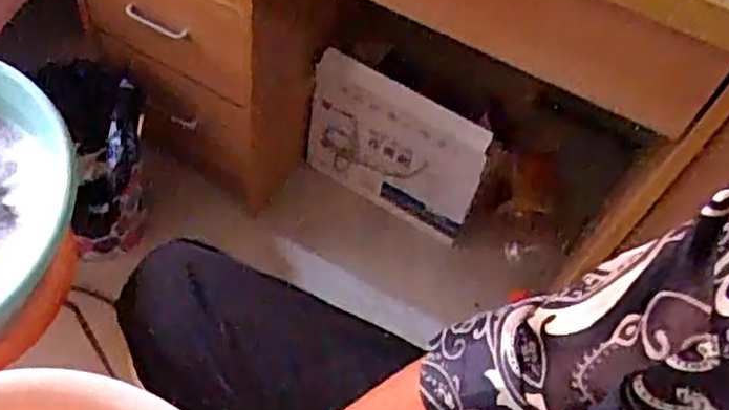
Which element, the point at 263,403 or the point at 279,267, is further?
the point at 279,267

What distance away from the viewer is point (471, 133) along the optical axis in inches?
44.94

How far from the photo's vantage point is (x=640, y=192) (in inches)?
31.25

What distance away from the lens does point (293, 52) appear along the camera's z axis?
1123 millimetres

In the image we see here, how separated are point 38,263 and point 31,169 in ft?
0.365

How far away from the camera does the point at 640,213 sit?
0.805 metres

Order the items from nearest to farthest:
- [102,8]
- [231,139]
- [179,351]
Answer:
1. [179,351]
2. [102,8]
3. [231,139]

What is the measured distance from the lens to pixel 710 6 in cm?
58.5

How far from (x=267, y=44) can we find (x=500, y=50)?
0.433 m

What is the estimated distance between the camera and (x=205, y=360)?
602mm

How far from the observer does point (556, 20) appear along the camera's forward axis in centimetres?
70.0

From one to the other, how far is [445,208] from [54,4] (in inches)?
27.61

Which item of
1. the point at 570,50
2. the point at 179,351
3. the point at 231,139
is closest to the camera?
the point at 179,351

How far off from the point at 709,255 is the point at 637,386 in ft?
0.195

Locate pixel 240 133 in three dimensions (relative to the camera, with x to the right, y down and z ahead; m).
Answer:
(-0.213, -0.120, 1.237)

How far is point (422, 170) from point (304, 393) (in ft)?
2.195

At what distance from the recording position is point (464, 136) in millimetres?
1144

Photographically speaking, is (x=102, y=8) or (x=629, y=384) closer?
(x=629, y=384)

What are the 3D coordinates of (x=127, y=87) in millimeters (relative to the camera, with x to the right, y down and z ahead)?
(-368, -183, 1107)

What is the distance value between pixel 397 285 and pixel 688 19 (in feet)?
2.589

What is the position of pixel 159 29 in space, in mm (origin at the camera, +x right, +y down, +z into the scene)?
(-289, -247, 1019)

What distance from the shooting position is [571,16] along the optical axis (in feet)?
2.268

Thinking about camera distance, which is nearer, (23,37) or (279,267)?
(23,37)
